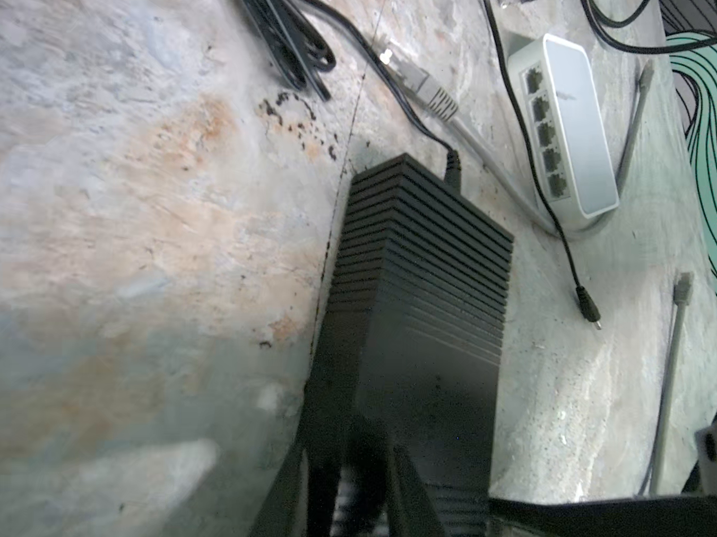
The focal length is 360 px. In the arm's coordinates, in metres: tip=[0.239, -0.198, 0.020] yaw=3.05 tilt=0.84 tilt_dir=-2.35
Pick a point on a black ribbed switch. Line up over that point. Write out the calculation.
Black ribbed switch: pixel (420, 290)
Where the gripper would land: (340, 465)
Offset right in the image ≈ 0.026 m
Offset up in the image ≈ 0.043 m
Image right, in the arm's axes = (cos(yaw), sin(yaw)) = (cos(3.05), sin(3.05)) = (-0.996, 0.091)
Image up, in the arm's axes = (-sin(yaw), cos(yaw)) = (-0.091, -0.996)
Move = offset right × image right + offset up × image up = 0.026 × (-0.996, 0.091) + 0.043 × (-0.091, -0.996) = (-0.030, -0.040) m
Target = tip + move = (0.239, -0.198) + (-0.030, -0.040) = (0.209, -0.238) m
Distance to move = √((-0.030)² + (-0.040)²) = 0.050 m
Already lined up (within 0.02 m)? 0.050 ≥ 0.02, so no
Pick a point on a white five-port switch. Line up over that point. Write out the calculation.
White five-port switch: pixel (569, 129)
Where the gripper would land: (340, 465)
Offset right in the image ≈ 0.164 m
Offset up in the image ≈ 0.135 m
Image right, in the arm's axes = (cos(yaw), sin(yaw)) = (cos(3.05), sin(3.05)) = (-0.996, 0.091)
Image up, in the arm's axes = (-sin(yaw), cos(yaw)) = (-0.091, -0.996)
Move = offset right × image right + offset up × image up = 0.164 × (-0.996, 0.091) + 0.135 × (-0.091, -0.996) = (-0.176, -0.120) m
Target = tip + move = (0.239, -0.198) + (-0.176, -0.120) = (0.063, -0.318) m
Distance to move = √((-0.176)² + (-0.120)²) = 0.213 m
Already lined up (within 0.02 m)? 0.213 ≥ 0.02, so no
